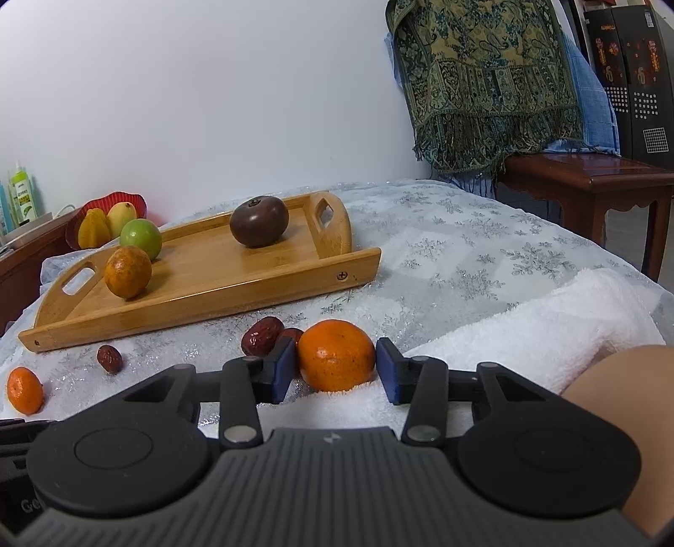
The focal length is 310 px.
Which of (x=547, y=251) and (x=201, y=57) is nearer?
(x=547, y=251)

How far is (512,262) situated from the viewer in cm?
24.7

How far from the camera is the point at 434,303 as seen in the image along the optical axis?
0.214 meters

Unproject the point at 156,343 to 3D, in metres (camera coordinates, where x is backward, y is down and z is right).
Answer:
(-0.217, 0.059, -0.142)

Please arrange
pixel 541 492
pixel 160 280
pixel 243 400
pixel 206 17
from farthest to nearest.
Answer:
pixel 206 17 → pixel 160 280 → pixel 243 400 → pixel 541 492

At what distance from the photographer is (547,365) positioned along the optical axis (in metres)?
0.111

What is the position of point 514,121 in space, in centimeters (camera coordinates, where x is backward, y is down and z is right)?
(-65.0, -38.3, 47.0)

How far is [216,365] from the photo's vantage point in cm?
19.1

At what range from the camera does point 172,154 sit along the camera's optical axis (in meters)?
0.696

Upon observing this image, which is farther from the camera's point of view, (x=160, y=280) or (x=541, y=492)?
(x=160, y=280)

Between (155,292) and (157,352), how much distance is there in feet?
0.309

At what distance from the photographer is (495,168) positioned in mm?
650

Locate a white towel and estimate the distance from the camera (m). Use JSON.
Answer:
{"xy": [527, 333], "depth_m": 0.130}

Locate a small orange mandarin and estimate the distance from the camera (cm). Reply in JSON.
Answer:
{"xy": [336, 354], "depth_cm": 12.2}

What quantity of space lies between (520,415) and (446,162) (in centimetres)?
67.8

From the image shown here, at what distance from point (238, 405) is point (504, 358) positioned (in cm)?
11.5

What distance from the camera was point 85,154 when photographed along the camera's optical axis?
633mm

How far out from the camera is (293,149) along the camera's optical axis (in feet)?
2.456

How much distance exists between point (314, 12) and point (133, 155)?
0.605m
